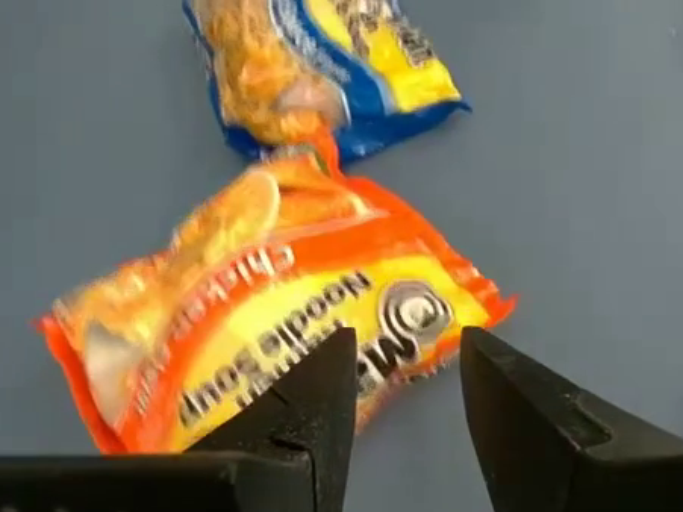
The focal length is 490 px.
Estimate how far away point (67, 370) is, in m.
0.159
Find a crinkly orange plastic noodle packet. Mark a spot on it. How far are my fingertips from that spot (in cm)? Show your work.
Where the fingertips would meet: pixel (420, 353), depth: about 10.9 cm
Crinkly orange plastic noodle packet: pixel (303, 256), depth: about 16.0 cm
Ahead = object depth - fingertip depth = 16.0 - 10.9 = 5.1 cm
Right of the fingertips: about -3.3 cm
Down from the fingertips: about -2.3 cm
Distance = sqrt(ahead^2 + right^2 + down^2) = sqrt(5.1^2 + (-3.3)^2 + (-2.3)^2) = 6.5 cm
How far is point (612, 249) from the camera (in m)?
0.200
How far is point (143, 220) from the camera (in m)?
0.221
